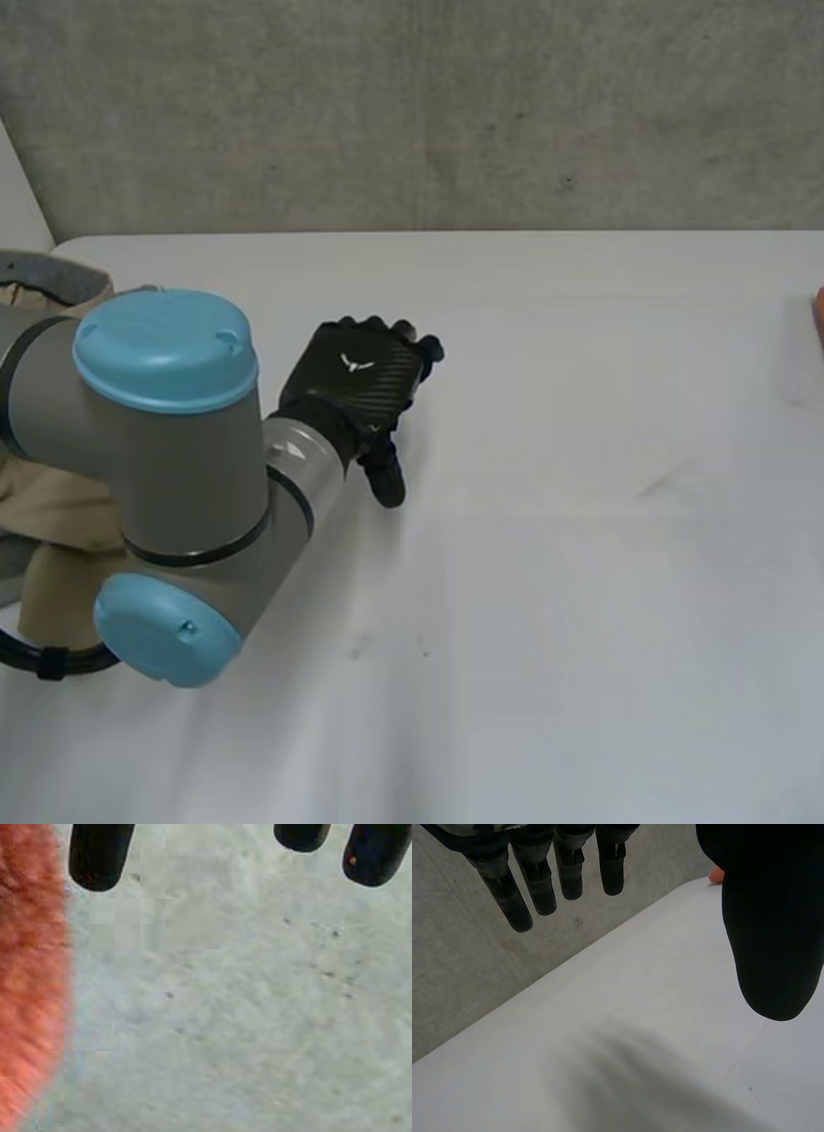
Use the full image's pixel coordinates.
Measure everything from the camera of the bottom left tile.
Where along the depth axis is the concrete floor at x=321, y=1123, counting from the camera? 68.8 cm.
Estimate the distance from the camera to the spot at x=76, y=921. 52.2 cm.
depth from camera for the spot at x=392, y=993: 63.9 cm.
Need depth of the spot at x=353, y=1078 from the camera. 67.2 cm.
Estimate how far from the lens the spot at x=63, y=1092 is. 59.1 cm.
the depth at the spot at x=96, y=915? 52.6 cm.
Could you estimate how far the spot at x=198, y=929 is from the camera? 55.6 cm.
